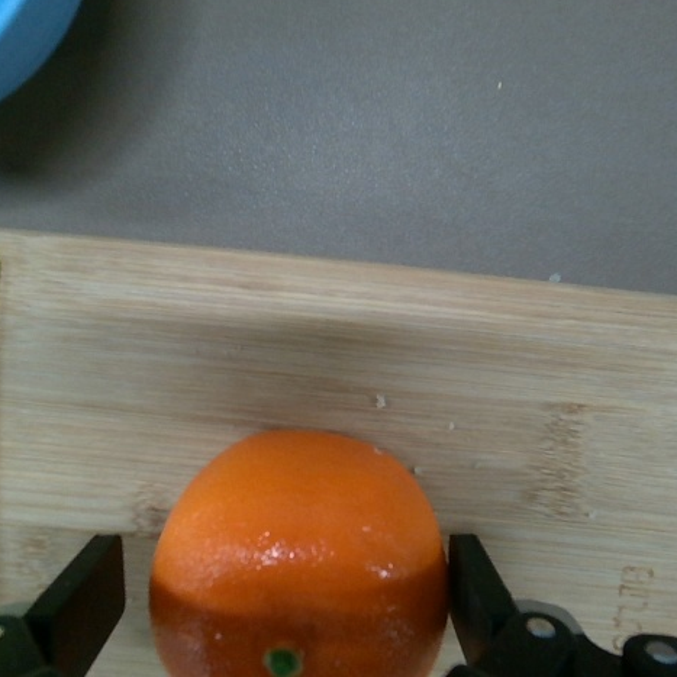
Q1. How far apart sideways are the gripper tips and the orange located at [300, 555], and in what direction? Report lengths in cm.
A1. 0.6 right

